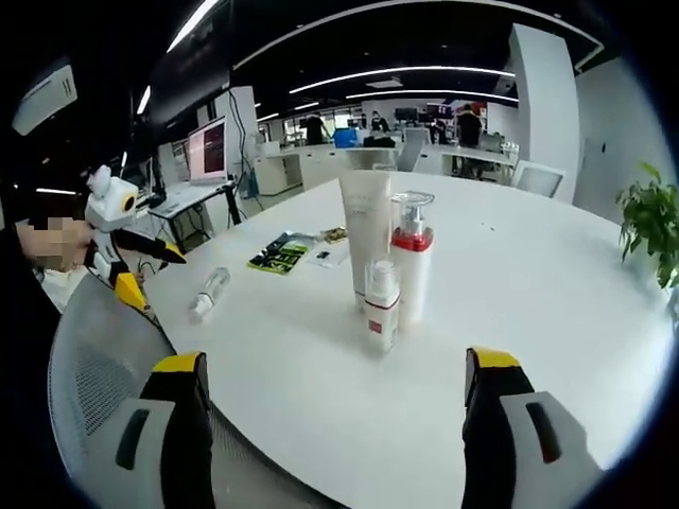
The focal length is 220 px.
Camera-to-surface at (500,126) range, in m?
Answer:
3.89 meters
how far away is the surface at (276,132) from the camera in this shot
In m, please.
Answer:
4.89 meters
Does the surface at (500,172) lie farther from the camera than the surface at (436,427)?
Answer:
yes
